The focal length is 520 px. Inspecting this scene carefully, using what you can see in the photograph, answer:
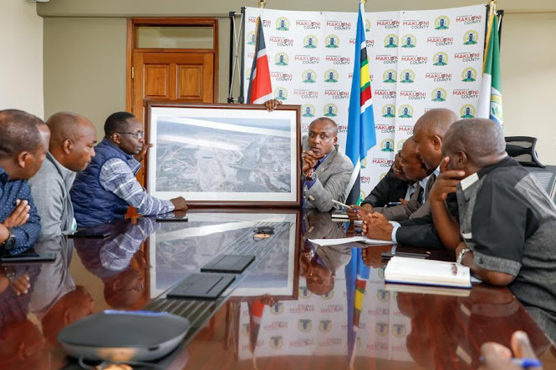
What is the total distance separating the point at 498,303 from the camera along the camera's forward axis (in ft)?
3.95

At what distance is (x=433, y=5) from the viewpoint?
5414mm

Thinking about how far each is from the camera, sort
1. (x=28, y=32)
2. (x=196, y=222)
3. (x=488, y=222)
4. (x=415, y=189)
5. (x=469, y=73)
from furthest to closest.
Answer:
(x=28, y=32)
(x=469, y=73)
(x=415, y=189)
(x=196, y=222)
(x=488, y=222)

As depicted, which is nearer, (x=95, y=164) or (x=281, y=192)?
(x=95, y=164)

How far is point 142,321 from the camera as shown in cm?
85

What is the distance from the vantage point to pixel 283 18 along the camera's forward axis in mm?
4915

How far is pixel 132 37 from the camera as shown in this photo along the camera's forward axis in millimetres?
6090

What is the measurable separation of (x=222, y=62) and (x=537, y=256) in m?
4.93

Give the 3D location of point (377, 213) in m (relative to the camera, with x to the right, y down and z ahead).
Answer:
(0.41, 0.12, 2.13)

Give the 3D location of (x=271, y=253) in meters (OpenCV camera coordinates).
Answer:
(-0.02, 0.23, 1.71)

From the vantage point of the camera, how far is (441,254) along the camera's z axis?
71.8 inches

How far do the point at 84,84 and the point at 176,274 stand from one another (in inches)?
214

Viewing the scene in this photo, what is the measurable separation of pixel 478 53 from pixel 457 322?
423cm

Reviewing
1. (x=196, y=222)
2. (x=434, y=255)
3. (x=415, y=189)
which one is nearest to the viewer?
(x=434, y=255)

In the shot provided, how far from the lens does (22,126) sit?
1.67 m

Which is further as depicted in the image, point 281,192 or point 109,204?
point 281,192

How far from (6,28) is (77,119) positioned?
418cm

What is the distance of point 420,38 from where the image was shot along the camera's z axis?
4930mm

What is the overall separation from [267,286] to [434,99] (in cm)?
410

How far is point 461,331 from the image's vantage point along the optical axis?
983 mm

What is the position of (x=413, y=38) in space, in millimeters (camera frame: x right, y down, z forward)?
(1302, -1414, 4953)

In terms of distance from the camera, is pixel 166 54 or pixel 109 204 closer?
pixel 109 204

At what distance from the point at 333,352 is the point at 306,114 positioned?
14.4 ft
